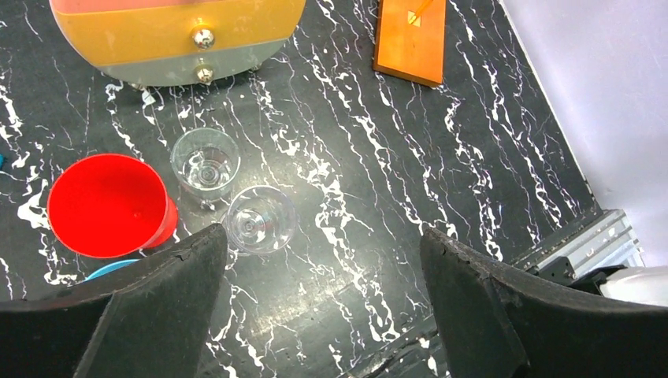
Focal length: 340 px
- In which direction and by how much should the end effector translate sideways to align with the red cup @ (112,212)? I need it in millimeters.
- 213 millimetres to the left
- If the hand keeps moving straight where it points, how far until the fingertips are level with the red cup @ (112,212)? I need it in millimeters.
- 118 millimetres
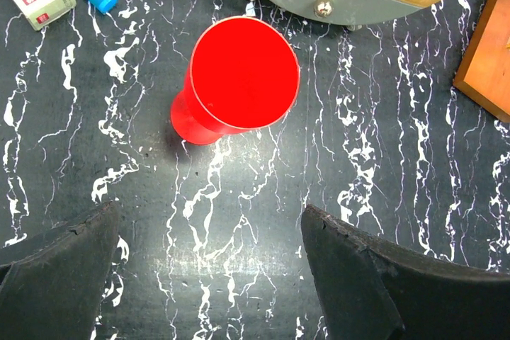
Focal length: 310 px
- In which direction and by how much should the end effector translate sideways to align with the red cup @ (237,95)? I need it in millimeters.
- 20 millimetres to the right
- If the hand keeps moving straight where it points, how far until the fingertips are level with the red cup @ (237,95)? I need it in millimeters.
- 107 millimetres
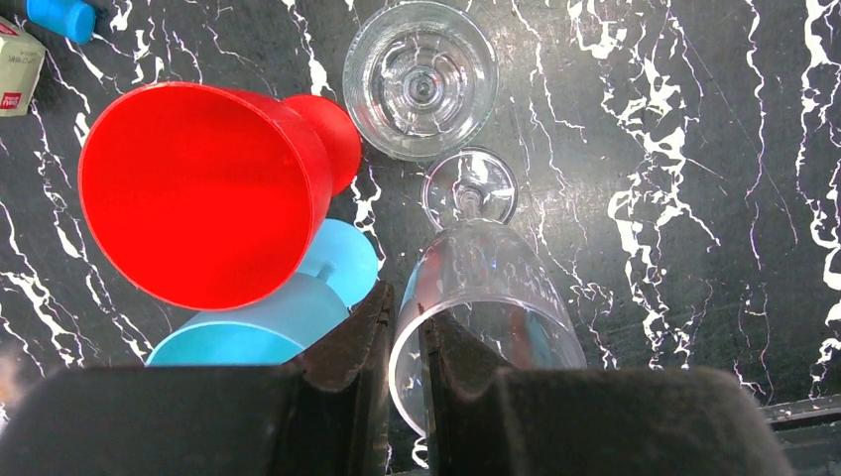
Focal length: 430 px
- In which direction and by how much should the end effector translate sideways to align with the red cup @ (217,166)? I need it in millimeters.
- 95 millimetres to the left
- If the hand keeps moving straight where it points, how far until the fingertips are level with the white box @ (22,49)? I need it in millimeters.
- 188 millimetres
